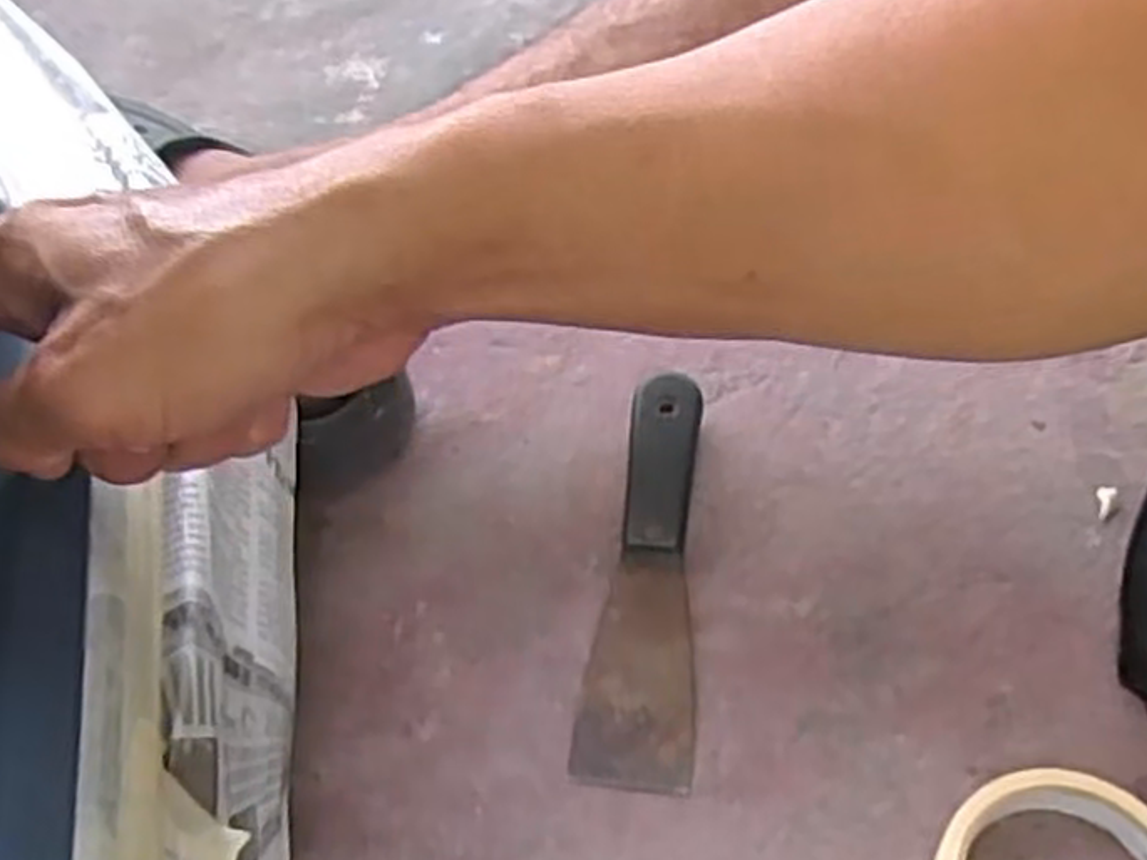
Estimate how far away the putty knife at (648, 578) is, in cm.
54.2
